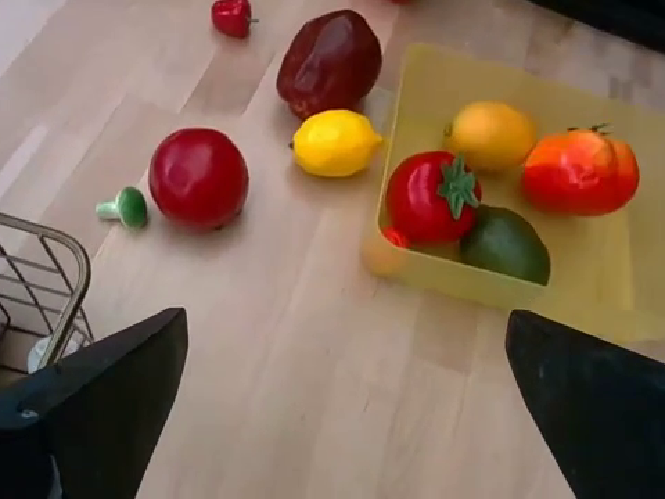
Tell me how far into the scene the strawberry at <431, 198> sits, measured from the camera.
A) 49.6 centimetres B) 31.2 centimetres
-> B
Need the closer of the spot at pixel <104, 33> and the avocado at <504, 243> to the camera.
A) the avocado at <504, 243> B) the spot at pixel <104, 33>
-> A
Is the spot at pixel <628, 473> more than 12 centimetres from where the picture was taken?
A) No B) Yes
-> A
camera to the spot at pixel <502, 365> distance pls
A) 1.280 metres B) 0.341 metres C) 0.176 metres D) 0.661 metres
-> B
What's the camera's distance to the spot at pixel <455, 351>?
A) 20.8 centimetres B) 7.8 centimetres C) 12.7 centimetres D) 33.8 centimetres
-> D
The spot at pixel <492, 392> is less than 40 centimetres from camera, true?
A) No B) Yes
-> B
